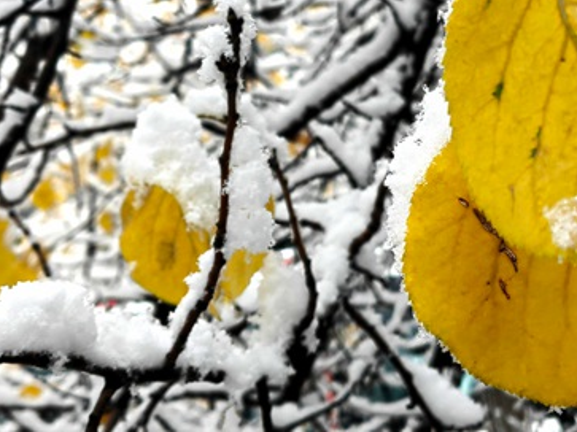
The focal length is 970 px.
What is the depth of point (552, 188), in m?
0.136
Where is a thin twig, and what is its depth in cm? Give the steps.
Location: (224, 207)
Opposite edges: (170, 369), (240, 19)
Size in the image = √((240 - 170)² + (369 - 19)²) = 357 px
Physical size ≈ 8.0 cm
Distance = focal length · physical size / size in the image = 970 · 8.0 / 357 = 21.7 cm
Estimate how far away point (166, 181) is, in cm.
29.6
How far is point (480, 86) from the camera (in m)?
0.148
